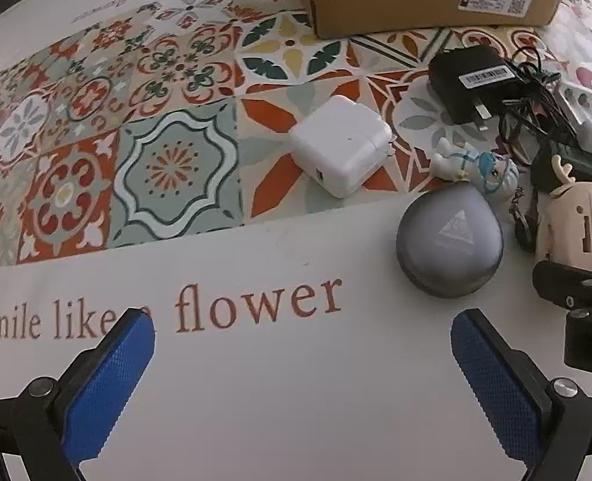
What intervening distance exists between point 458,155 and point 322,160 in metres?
0.077

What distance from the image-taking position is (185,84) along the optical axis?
250mm

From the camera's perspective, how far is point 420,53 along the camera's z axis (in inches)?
9.18

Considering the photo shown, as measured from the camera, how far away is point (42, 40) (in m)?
0.335

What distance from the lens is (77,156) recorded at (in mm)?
239

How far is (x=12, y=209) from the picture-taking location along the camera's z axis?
232mm

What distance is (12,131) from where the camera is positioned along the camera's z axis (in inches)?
10.63

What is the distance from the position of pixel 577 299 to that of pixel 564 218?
51mm

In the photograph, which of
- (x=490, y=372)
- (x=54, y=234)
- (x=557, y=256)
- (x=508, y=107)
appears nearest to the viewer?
(x=490, y=372)

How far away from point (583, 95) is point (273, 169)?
0.780ft

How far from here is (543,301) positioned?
162mm

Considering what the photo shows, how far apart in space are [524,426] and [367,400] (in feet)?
0.343

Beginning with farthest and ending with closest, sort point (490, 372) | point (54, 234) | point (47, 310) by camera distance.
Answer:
point (54, 234) → point (47, 310) → point (490, 372)

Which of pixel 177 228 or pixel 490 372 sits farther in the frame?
pixel 177 228

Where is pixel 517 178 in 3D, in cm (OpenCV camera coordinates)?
(11.9, -3.1, 16.5)

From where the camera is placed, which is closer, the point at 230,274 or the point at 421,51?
the point at 230,274

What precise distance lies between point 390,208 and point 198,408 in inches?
5.82

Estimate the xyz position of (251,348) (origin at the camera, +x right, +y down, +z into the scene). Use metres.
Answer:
(-0.023, 0.054, 0.176)

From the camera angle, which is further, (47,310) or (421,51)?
(421,51)

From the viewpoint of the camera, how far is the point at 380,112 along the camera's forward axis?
217mm

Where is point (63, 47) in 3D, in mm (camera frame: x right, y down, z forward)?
(-276, -219, 313)

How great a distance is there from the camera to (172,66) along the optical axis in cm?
26.0

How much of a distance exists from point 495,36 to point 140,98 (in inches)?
11.79
